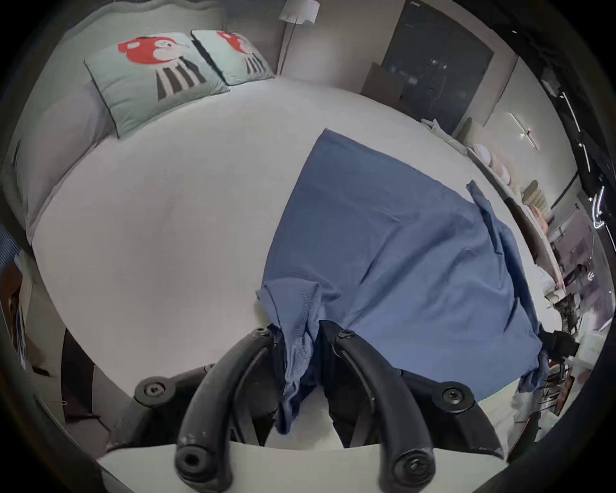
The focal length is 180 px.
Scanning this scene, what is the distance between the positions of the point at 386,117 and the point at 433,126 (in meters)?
0.481

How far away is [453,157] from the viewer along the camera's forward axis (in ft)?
1.900

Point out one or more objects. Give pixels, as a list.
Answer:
- blue T-shirt (394, 260)

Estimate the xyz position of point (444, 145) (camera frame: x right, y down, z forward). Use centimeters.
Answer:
(71.0, -52.3, 68.0)

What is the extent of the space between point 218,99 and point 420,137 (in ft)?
2.455

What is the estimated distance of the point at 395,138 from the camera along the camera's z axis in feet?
1.392

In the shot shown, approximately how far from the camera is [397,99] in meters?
1.264

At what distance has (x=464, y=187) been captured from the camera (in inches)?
15.31

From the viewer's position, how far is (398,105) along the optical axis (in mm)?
1308

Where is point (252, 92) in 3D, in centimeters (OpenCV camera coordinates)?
(-18.7, -51.7, 45.3)

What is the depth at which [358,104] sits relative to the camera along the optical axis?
2.035 feet

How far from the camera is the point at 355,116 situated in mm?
461

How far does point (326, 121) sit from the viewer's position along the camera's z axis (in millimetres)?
367
